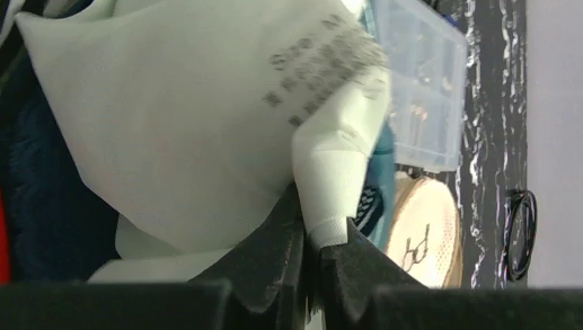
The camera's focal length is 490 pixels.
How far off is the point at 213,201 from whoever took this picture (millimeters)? ~143 mm
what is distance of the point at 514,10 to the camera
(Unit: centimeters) ~70.7 cm
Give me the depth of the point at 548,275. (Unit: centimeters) ~86.3 cm
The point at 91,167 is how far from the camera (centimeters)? ~14.9 cm
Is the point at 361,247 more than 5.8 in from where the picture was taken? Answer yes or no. no
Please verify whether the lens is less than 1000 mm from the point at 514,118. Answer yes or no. yes
